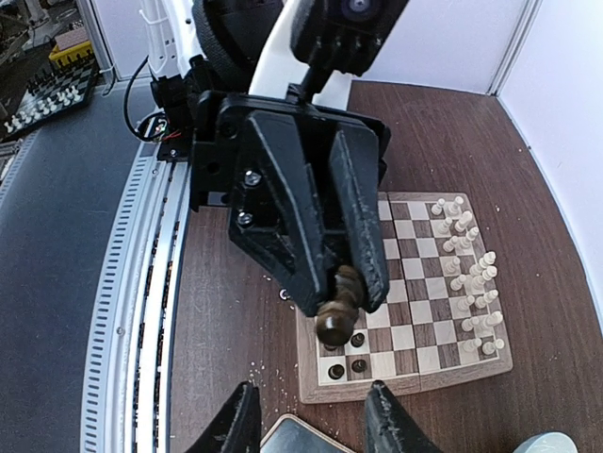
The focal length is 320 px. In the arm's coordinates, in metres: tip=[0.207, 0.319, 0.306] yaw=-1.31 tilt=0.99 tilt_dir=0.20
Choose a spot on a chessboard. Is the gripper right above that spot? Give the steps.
Chessboard: at (421, 344)
Spot straight below the gripper: (291, 406)
Error right in the image: about 0.157 m
Error up in the image: about 0.066 m
Image right, in the arm's axes = (cos(yaw), sin(yaw)) = (cos(-1.31), sin(-1.31)) = (0.258, -0.966)
Image up, in the arm's axes = (-sin(yaw), cos(yaw)) = (0.966, 0.258)
Move = error right * image right + error up * image up = 0.157 * (0.258, -0.966) + 0.066 * (0.966, 0.258) = (0.104, -0.135) m
New position = tip + move = (0.207, 0.319) + (0.104, -0.135) = (0.311, 0.184) m
Distance to move = sqrt(0.104^2 + (-0.135)^2) = 0.170 m
Lined up (within 0.02 m)? 0.170 >= 0.02, so no
